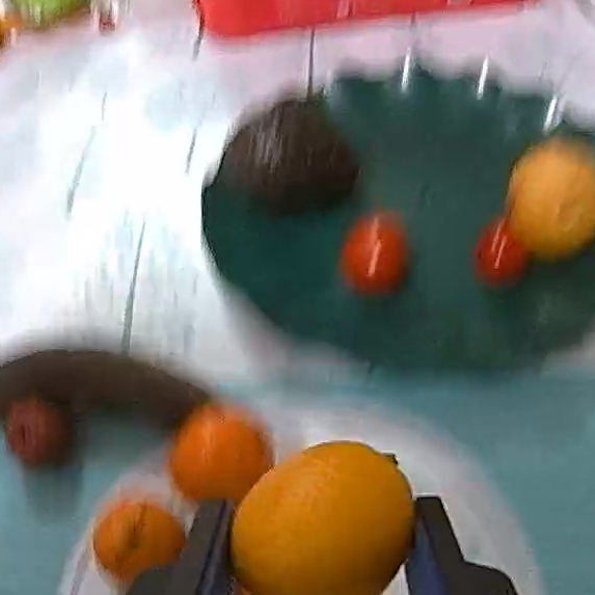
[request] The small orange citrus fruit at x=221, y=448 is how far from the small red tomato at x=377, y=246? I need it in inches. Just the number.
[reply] 4.8
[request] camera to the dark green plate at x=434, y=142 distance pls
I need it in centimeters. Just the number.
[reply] 37.3
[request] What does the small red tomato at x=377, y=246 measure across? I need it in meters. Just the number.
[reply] 0.032
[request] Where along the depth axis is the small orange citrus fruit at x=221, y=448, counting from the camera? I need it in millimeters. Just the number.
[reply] 241
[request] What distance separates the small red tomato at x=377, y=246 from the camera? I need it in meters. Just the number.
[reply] 0.299
